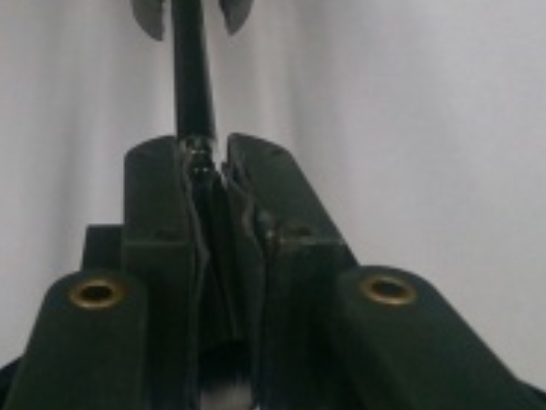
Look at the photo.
From the camera, how far is point (48, 81) (cm)? Leave out the unit.
=> 26.3
Depth to point (87, 16), please. (in cm) Leave out the unit.
=> 28.0
How far from the camera would you say point (349, 128) is (cm)? Leave out the unit.
=> 25.7
how far away is point (314, 140) from the camera in this shot
(in cm) Leave out the unit.
=> 25.4
